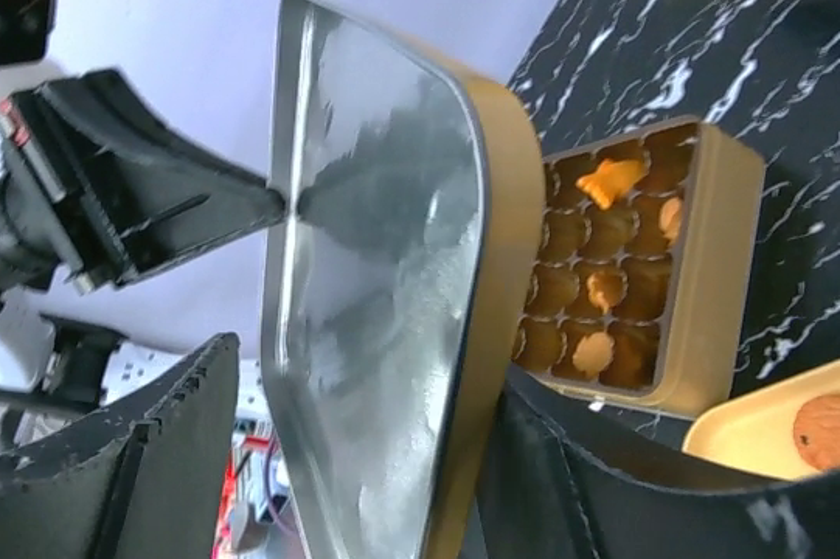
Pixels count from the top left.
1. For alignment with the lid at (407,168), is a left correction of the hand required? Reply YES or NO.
NO
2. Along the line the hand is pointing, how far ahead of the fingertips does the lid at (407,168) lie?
Approximately 2.9 centimeters.
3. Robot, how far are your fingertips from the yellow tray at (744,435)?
30.4 centimeters from the fingertips.
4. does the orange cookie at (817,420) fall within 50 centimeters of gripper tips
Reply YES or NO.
YES
